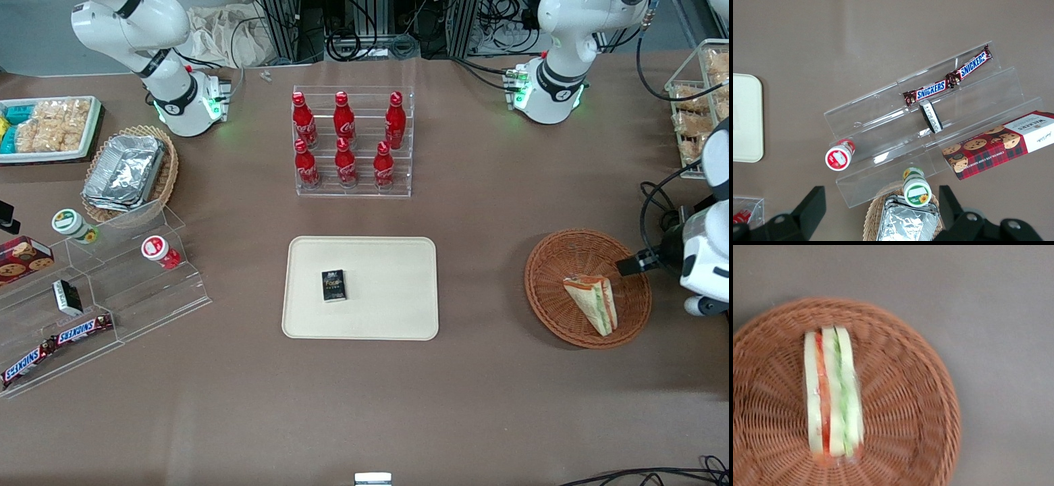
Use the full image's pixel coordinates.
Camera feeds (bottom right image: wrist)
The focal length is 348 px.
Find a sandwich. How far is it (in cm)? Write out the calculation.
Pixel: (833, 392)
Endpoints: (806, 393), (859, 390)
Size in the image = sqrt((859 - 806)^2 + (393 - 390)^2) = 53 px
Actual size: about 5.1 cm
Distance = focal length * actual size / size in the image = 348 * 5.1 / 53 = 33.5 cm
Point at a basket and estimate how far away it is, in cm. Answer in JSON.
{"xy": [738, 463], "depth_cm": 43.0}
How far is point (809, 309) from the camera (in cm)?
35.4
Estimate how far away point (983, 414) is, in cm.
42.4
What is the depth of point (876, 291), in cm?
39.7
